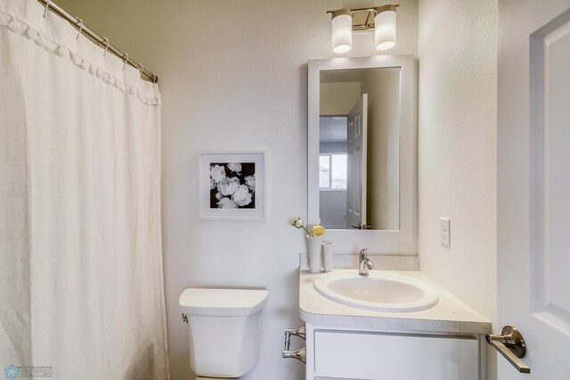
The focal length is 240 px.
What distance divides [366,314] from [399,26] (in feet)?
4.78

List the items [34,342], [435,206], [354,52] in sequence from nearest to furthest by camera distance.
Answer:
1. [34,342]
2. [435,206]
3. [354,52]

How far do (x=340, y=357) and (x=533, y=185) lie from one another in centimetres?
77

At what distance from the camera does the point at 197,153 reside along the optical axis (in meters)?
1.43

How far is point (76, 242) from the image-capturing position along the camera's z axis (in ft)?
2.98

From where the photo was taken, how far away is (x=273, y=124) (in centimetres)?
139

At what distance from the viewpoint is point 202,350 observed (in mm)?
1185

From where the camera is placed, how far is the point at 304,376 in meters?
1.37

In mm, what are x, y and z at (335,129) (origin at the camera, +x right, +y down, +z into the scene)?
(283, -338, 1354)

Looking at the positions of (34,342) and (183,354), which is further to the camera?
(183,354)

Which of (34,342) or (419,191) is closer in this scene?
(34,342)

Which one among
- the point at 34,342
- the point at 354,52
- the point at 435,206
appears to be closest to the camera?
the point at 34,342

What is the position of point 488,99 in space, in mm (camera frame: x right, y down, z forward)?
(665, -295, 787)

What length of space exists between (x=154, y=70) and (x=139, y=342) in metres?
1.52

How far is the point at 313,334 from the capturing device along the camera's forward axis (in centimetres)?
88

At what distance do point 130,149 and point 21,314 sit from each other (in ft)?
2.44

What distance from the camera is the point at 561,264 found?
0.48 metres

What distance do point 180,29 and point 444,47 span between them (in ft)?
4.65

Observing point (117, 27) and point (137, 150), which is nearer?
point (137, 150)

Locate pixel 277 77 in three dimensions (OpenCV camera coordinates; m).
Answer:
(-0.04, -0.65, 1.39)

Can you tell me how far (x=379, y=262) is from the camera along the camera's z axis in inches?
52.0

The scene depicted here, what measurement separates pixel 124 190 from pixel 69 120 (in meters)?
0.37

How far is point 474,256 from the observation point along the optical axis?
86 cm
